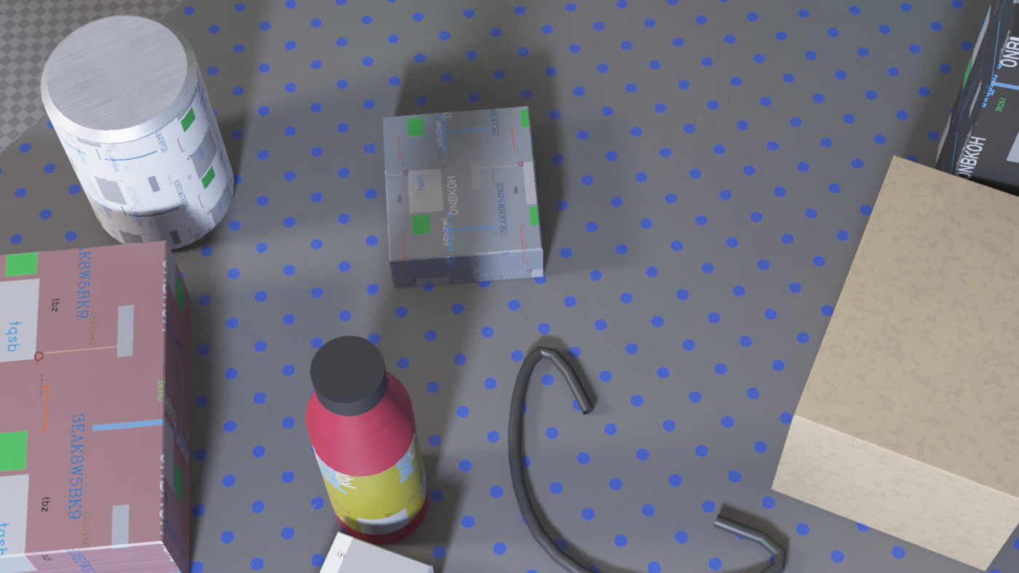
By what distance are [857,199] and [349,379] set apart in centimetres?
32.8

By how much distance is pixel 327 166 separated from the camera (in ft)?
2.912

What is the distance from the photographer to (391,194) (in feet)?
2.770

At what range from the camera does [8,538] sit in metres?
0.730

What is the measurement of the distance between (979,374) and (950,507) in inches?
2.36

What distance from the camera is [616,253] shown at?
33.78 inches

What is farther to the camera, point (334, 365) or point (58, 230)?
point (58, 230)

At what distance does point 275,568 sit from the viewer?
0.783 metres

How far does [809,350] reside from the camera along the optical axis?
82.9 centimetres

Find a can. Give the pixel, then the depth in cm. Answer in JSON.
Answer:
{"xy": [139, 129], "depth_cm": 77.1}

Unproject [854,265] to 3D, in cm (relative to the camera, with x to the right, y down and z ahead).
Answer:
(15.5, -0.9, 75.3)

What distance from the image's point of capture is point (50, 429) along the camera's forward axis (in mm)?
754

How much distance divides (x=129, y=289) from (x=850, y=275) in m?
0.335

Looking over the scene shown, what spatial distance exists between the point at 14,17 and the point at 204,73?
96.8cm

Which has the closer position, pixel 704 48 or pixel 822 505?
pixel 822 505

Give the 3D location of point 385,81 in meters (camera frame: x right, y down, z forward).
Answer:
(-0.068, -0.112, 0.913)

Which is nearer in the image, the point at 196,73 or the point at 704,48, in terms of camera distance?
the point at 196,73

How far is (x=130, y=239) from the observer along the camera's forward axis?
33.62 inches
